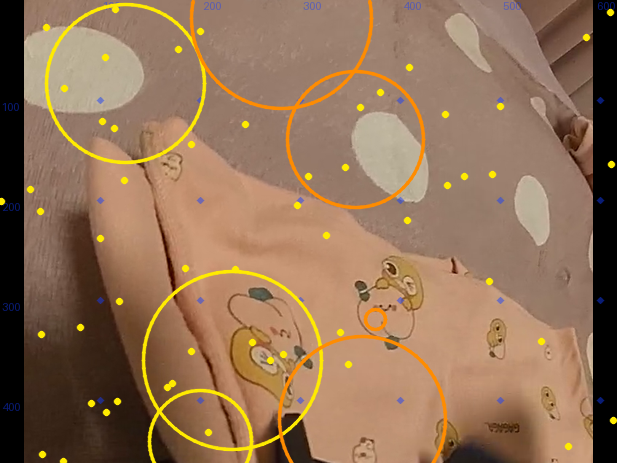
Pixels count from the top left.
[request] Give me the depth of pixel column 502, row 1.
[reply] About 0.881 metres
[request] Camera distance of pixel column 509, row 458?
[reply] About 0.204 metres
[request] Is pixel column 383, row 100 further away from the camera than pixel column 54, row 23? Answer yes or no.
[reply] Yes
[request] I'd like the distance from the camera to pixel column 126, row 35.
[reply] About 0.206 metres
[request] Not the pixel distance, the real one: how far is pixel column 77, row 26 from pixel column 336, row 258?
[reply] About 0.174 metres
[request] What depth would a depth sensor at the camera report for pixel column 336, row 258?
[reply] About 0.193 metres
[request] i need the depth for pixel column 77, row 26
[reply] About 0.190 metres
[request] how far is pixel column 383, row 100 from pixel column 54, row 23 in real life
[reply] About 0.212 metres
